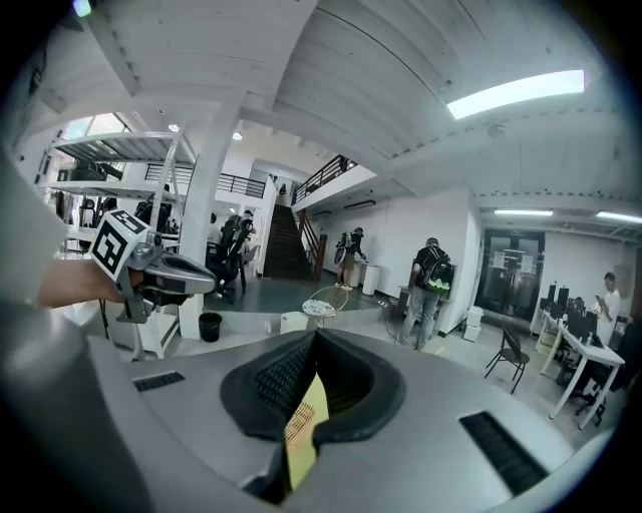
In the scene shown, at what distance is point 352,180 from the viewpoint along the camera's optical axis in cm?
287.1

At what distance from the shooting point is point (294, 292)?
2595mm

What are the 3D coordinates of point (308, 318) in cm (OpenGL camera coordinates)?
(-14.1, -73.5, -156.6)

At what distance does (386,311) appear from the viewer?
101.09 inches

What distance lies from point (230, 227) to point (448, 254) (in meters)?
3.756

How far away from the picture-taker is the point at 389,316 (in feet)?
8.593

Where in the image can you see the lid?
(300, 431)

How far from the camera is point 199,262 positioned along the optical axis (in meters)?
1.186

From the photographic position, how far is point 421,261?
5.749ft

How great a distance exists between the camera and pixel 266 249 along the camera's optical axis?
325.2cm

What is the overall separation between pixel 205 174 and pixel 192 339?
1632mm

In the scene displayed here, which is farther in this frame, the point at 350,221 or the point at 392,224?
the point at 350,221

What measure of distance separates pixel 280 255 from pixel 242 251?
202.0 centimetres

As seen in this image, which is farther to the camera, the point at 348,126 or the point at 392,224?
the point at 392,224

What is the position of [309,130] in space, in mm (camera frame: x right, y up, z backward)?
(-145, 1481, -1559)

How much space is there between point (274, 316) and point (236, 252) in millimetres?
903

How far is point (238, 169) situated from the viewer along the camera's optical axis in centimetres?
527.7

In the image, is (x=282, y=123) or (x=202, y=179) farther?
(x=282, y=123)
